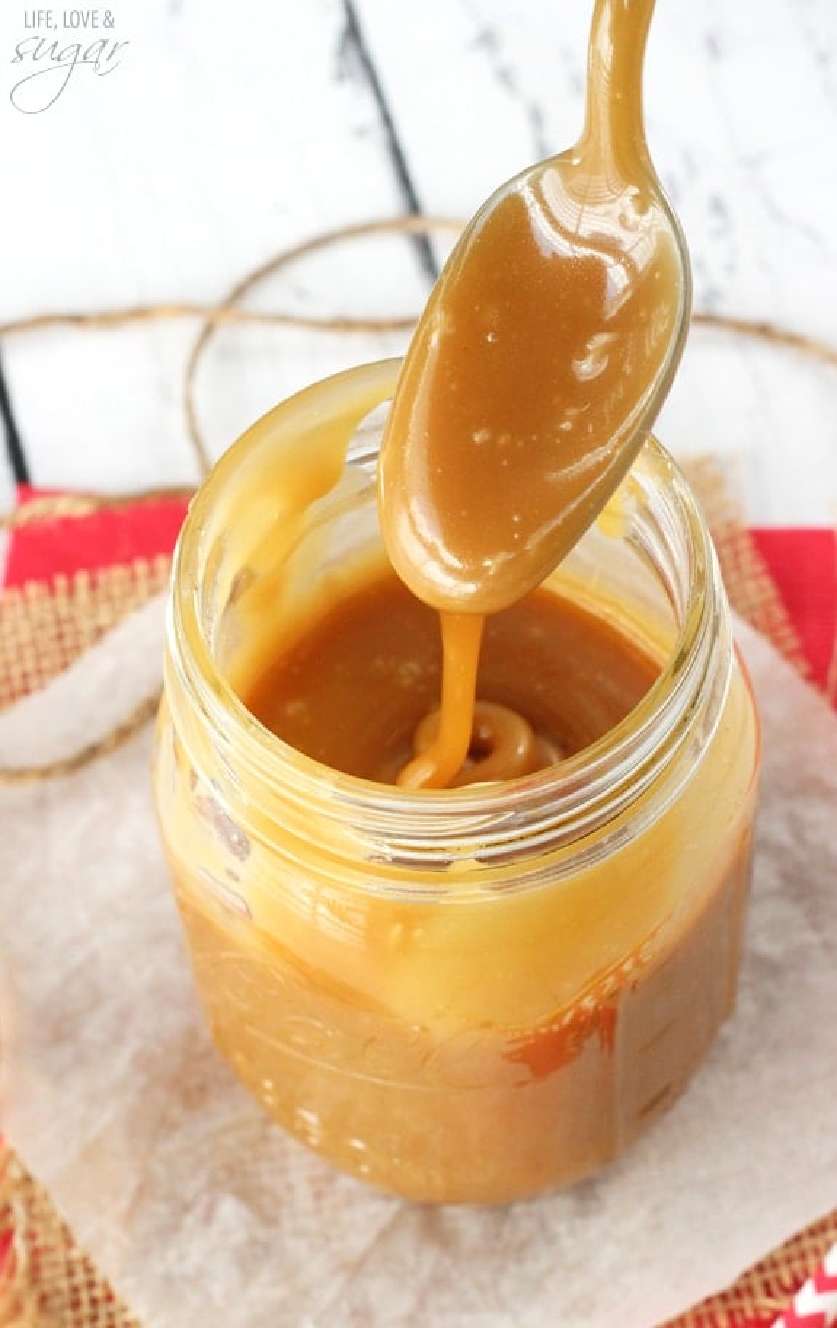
distance camera to the jar mouth = 14 in.
camera depth of the glass jar near (465, 891) = 14 in.
depth at the surface at (631, 1069) = 16 in.
camera-to-surface at (571, 1012) distance = 15 in.
estimated depth of the surface at (475, 926) = 14 in.
dist the surface at (571, 1012) to the glass jar near (465, 891) = 1 in.
